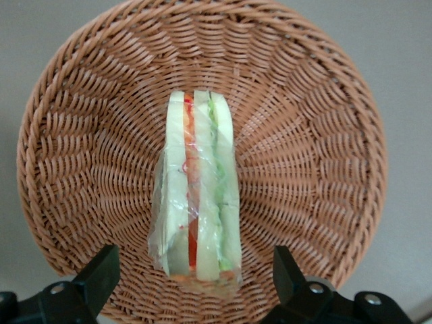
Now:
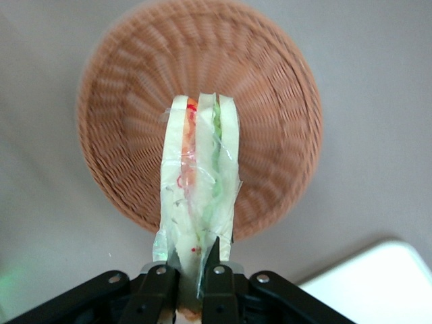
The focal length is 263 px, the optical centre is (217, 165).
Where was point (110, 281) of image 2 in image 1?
on the gripper
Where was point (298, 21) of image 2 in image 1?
[330, 28]
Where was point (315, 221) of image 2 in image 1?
[361, 283]
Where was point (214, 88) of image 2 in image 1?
hidden
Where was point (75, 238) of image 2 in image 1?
out of view
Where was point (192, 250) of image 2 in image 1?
moved
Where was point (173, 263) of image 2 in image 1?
on the gripper
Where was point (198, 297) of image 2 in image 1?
moved
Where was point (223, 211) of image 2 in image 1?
moved
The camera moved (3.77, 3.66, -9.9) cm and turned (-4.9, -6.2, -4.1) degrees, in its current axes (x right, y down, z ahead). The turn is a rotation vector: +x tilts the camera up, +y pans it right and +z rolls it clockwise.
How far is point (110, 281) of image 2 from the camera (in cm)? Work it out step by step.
Match in image 1: it moves with the camera, so can't triangulate
Depth ≈ 10.6 cm
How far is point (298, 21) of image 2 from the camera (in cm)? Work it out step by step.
Match in image 1: (330, 28)
Lens distortion: small
With the camera's turn undone = (330, 28) rotated by (4.9, 6.2, 4.1) degrees = (384, -1)
Parallax in x = 384 − 298 = 86 px
Pixels from centre = 384 − 217 = 167 px
Depth = (focal length × move right − pixels from centre × move ahead) / parallax = (263 × 3.77 − 167 × (-9.9)) / 86 = (991.51 − (-1653.3)) / 86 = 2644.81 / 86 = 30.8 cm
